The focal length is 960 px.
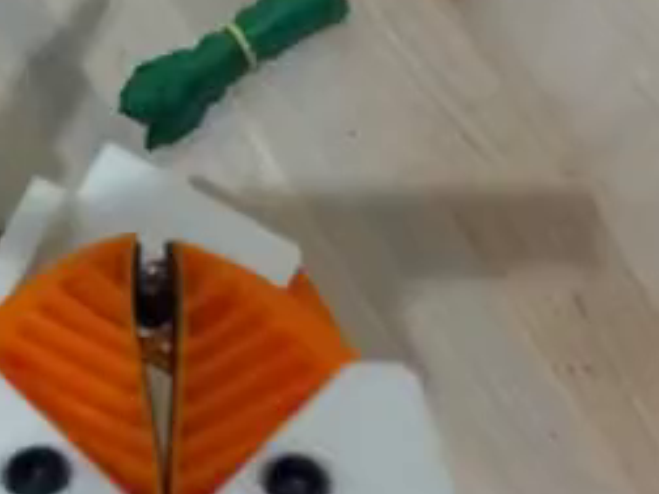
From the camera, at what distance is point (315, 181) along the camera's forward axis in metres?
0.395

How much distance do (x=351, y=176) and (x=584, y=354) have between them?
0.115 meters

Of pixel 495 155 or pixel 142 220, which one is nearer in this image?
pixel 142 220

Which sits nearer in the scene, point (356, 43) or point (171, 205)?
point (171, 205)

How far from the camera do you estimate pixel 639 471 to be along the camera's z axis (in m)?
0.410

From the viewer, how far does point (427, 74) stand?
39.6 cm

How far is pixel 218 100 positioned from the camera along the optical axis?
15.37 inches

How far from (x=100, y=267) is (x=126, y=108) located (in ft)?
0.651

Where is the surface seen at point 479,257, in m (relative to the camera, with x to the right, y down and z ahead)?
(0.058, 0.004, 0.401)

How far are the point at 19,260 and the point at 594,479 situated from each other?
0.285m

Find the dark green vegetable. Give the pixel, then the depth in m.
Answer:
(236,35), 0.367 m

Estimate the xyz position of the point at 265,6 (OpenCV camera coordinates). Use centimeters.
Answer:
(-2.5, -9.3, 36.9)

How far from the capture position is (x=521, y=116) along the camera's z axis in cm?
39.9

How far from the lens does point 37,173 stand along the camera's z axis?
387 mm

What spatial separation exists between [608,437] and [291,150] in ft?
0.552

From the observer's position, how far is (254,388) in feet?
0.506

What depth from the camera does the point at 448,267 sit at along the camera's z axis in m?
0.400
